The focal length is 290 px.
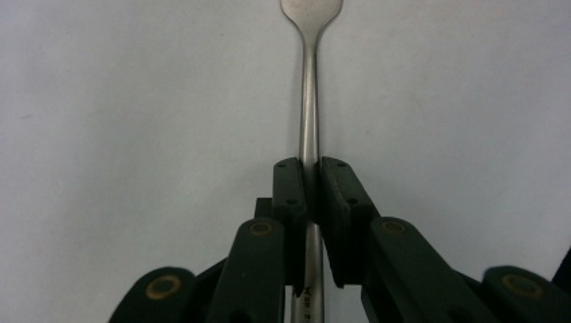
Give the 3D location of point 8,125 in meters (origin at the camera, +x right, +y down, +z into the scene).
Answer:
(-0.108, -0.014, 0.113)

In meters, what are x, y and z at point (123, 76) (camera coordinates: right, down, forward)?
(-0.062, -0.033, 0.111)

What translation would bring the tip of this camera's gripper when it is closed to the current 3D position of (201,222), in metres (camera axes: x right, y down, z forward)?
(-0.042, 0.016, 0.001)

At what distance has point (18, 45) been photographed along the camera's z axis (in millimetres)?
111

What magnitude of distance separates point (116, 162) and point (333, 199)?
0.087m

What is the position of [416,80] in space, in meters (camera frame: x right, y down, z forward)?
(0.049, -0.031, 0.109)

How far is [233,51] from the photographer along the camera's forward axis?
11.0cm

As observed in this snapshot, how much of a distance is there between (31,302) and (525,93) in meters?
0.209

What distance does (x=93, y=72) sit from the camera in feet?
0.365

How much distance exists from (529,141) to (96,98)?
166mm

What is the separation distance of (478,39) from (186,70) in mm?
110

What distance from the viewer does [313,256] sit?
0.092 meters

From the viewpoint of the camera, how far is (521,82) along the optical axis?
10.8cm

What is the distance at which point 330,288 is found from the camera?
106mm

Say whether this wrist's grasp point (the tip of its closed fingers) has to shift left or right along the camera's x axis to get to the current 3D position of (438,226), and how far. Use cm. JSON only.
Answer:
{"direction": "right", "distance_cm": 4.9}

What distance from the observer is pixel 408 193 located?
0.366 ft

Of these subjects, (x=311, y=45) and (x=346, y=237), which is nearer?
(x=346, y=237)

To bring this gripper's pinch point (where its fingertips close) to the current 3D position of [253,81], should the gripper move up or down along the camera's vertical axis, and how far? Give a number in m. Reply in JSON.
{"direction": "up", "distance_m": 0.038}

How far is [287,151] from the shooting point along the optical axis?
0.108 metres

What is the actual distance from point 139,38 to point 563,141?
0.165 m

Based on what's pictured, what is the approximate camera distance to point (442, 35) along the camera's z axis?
10.8cm

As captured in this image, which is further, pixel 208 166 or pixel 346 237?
pixel 208 166

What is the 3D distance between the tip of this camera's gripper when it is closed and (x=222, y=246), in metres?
0.043

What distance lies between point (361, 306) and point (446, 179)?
0.057 metres
